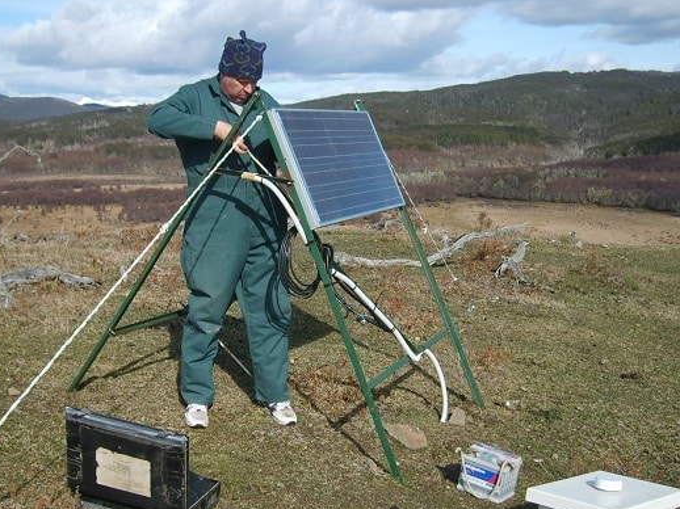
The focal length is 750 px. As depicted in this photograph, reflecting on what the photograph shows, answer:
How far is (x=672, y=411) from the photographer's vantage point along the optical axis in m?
6.21

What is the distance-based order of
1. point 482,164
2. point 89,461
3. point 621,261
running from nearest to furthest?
point 89,461 < point 621,261 < point 482,164

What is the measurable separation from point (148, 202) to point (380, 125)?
3777cm

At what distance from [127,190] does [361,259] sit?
22290mm

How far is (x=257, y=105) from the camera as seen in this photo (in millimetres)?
4287

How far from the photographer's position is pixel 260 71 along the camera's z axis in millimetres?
4659

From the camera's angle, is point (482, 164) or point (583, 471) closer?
point (583, 471)

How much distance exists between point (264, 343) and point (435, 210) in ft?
61.6

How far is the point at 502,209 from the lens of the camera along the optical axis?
24140 millimetres

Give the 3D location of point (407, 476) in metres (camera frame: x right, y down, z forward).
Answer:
(0.41, 1.36, 4.63)

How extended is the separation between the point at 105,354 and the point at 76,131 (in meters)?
56.2

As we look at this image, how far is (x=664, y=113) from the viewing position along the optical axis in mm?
62973

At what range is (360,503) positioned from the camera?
4234mm

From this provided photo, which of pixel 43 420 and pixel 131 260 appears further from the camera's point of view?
pixel 131 260

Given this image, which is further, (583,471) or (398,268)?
(398,268)

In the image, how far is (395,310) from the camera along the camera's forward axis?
8126 millimetres

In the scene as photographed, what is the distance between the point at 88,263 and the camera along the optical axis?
971 centimetres

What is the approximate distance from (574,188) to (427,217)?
8.47 metres

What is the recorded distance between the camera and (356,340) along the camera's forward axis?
7220mm

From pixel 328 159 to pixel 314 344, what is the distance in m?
2.66

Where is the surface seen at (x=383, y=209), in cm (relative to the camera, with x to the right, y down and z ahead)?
(30, -31, 520)

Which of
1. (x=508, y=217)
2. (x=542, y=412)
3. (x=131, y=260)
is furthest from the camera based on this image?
(x=508, y=217)

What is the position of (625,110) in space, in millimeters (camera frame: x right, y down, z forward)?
(25201, -12724, 67454)
